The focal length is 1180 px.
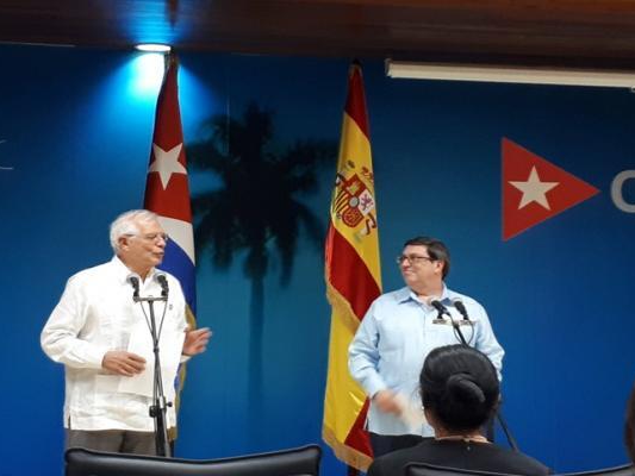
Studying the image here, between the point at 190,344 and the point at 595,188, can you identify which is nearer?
the point at 190,344

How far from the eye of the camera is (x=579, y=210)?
6816 millimetres

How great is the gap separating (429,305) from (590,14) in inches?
57.9

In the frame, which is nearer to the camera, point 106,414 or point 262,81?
point 106,414

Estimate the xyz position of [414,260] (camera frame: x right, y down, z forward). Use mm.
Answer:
(440, 101, 5392)

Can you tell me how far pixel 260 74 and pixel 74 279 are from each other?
2.09 metres

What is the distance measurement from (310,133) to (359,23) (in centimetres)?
113

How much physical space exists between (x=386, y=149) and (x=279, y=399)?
1.53 metres

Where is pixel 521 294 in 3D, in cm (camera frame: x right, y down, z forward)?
(116, 32, 672)

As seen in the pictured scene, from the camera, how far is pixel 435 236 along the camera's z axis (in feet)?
21.9

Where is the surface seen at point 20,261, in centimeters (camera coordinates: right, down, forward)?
(-161, 13, 632)

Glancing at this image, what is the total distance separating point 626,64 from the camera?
6.48m

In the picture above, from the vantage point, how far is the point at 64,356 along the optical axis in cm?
478

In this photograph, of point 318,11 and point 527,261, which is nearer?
point 318,11

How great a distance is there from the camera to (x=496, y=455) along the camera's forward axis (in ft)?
10.3

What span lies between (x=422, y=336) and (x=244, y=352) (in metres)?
1.51

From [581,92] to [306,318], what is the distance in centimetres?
208

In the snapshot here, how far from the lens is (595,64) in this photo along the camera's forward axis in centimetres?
644

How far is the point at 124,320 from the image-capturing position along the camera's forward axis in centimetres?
489

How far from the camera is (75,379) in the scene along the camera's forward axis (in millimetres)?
4914

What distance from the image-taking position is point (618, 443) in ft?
22.4
